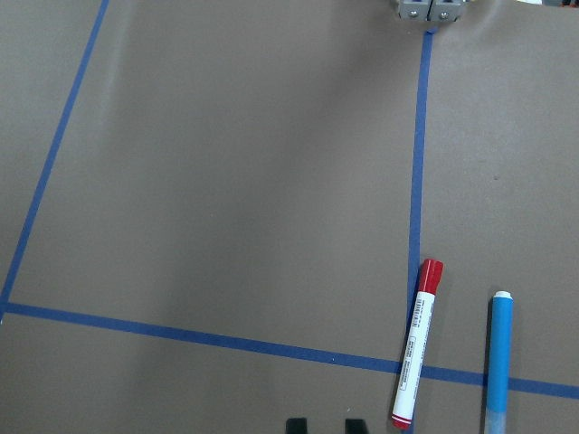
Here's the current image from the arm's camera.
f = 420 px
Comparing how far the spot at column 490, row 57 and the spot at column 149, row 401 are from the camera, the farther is the spot at column 490, row 57.
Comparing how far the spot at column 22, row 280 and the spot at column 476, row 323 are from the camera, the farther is the spot at column 22, row 280.
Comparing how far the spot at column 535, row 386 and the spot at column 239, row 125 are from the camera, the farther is the spot at column 239, row 125.
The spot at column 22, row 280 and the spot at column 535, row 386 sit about 49.5 cm from each other.
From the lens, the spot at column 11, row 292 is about 42.6 cm away.
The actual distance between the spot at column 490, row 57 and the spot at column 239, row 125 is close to 28.3 cm.
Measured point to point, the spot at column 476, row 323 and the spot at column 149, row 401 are 30.3 cm apart.
